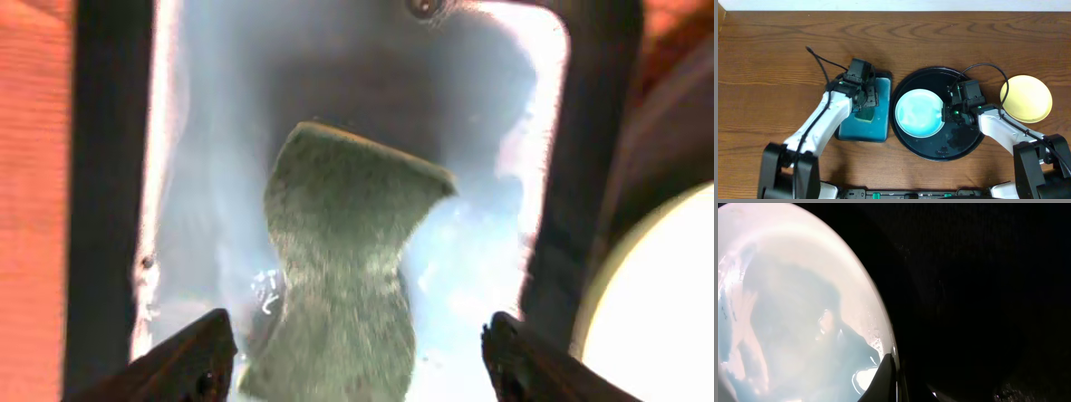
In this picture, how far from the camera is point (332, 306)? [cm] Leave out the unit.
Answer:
14.3
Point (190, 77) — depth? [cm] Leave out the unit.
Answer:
15.0
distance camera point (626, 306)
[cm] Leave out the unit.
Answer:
17.9
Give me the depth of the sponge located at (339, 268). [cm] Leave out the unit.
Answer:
14.1
